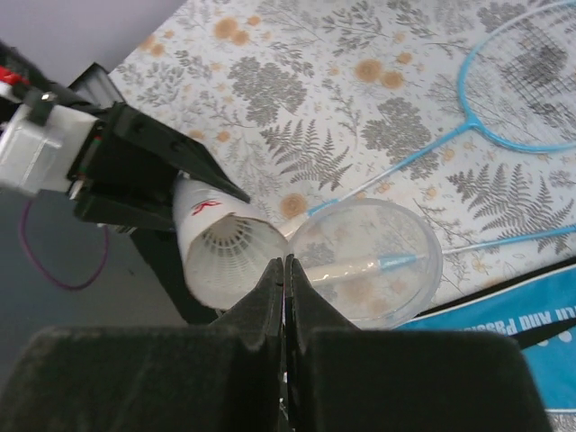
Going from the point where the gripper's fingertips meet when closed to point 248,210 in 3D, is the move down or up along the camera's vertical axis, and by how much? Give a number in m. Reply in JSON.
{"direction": "up", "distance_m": 0.025}

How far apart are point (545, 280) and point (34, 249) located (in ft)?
2.63

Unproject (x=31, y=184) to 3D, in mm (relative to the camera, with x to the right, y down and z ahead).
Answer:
(-150, -21, 203)

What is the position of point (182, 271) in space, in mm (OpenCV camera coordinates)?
(-166, 80, 552)

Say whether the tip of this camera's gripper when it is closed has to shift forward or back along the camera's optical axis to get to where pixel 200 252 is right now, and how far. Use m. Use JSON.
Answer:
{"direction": "forward", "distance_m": 0.066}

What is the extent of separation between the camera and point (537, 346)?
0.39 meters

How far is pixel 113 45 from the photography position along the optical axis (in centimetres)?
68.9

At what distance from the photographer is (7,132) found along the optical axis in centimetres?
19.2

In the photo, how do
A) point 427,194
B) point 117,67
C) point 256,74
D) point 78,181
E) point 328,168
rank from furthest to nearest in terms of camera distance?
point 117,67, point 256,74, point 328,168, point 427,194, point 78,181

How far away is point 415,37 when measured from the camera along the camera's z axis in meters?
0.53

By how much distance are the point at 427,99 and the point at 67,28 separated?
2.043 ft

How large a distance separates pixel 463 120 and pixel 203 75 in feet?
1.41

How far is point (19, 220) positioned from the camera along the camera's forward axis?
26.56 inches

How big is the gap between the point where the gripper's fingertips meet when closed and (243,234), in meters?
0.09

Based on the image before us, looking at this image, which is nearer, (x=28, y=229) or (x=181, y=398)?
(x=181, y=398)

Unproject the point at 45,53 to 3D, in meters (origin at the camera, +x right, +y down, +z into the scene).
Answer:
(-0.438, -0.300, 0.631)

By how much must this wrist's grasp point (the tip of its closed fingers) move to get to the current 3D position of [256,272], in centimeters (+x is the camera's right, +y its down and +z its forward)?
(-1.9, 1.5, 8.4)

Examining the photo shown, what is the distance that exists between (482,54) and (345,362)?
1.923ft

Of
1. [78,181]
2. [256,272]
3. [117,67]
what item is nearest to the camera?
[256,272]

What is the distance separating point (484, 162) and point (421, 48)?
198mm

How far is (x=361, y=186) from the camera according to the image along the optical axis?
0.50m

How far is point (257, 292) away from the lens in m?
0.10

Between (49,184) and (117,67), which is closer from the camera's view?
(49,184)

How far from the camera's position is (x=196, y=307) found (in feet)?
1.75

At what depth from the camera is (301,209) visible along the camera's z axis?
1.700 feet

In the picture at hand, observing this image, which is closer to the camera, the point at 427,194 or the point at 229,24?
the point at 427,194

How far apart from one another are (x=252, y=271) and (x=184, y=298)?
0.35 metres
